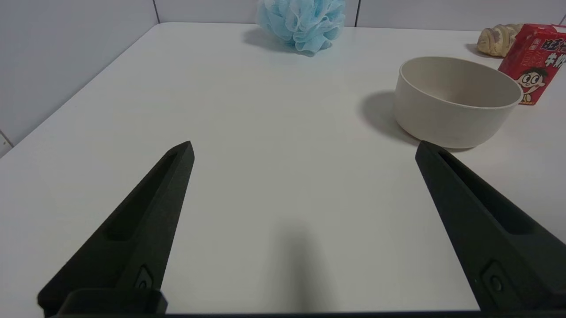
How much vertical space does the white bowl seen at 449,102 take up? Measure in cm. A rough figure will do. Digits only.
6
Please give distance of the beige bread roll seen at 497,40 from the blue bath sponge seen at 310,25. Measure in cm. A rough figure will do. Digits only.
31
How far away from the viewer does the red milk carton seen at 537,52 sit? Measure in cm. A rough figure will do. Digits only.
31
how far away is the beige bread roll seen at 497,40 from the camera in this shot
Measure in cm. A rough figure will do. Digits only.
46
